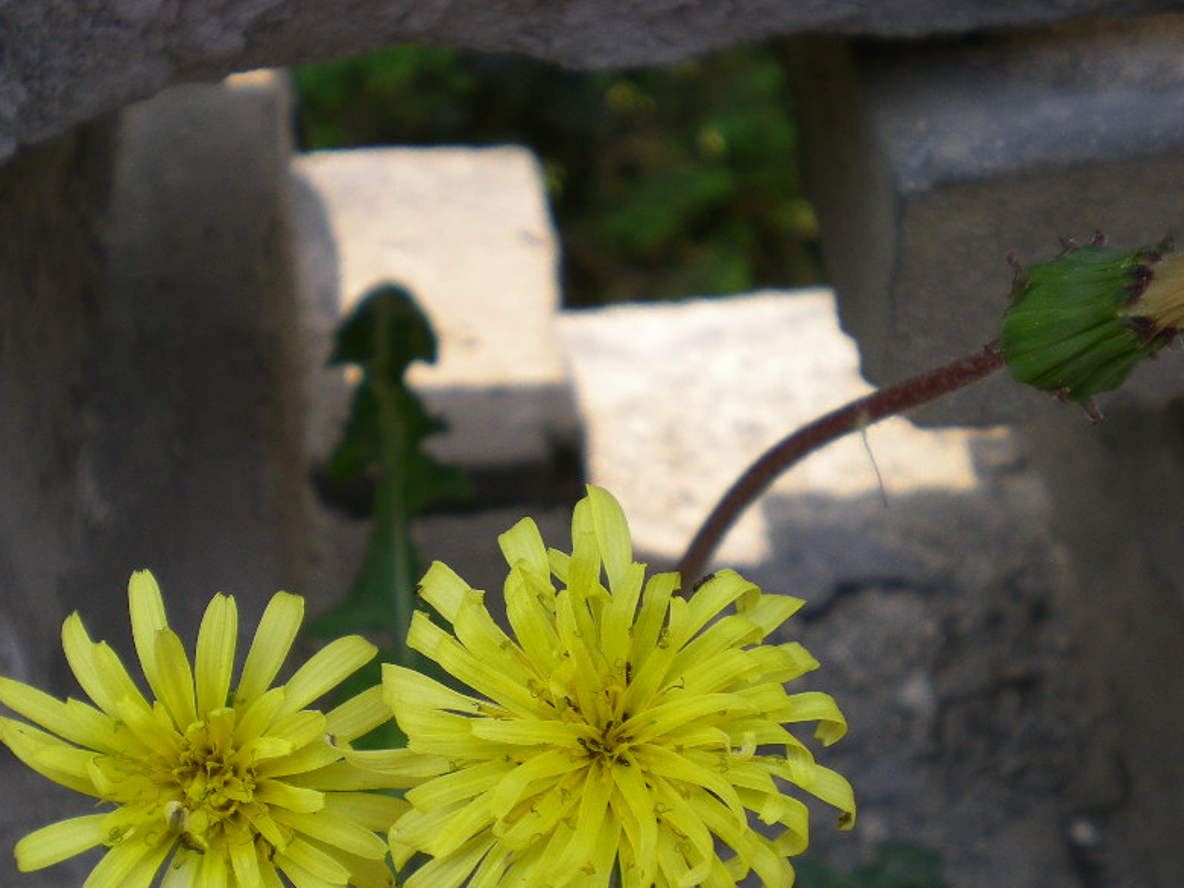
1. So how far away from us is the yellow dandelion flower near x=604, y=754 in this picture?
163 mm.
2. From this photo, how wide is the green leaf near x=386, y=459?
15 mm.
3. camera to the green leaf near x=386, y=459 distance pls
228 mm.
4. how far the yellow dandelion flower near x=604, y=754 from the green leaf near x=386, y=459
72 mm.
